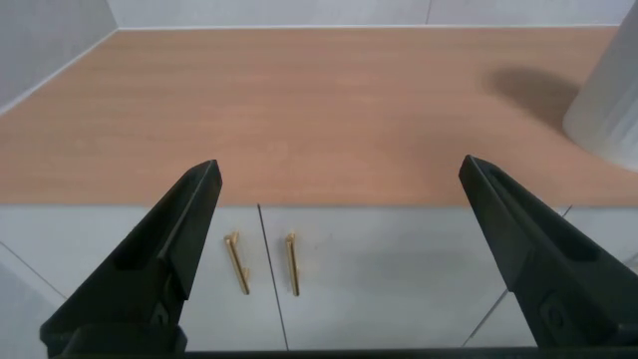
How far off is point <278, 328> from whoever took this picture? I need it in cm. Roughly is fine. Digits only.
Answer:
71
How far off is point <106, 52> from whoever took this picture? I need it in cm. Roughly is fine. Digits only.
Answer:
70
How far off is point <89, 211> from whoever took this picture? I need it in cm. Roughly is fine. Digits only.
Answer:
39
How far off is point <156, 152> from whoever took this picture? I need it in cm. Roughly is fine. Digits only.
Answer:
44
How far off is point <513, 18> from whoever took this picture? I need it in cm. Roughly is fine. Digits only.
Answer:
81
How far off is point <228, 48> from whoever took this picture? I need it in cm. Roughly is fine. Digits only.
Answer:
71
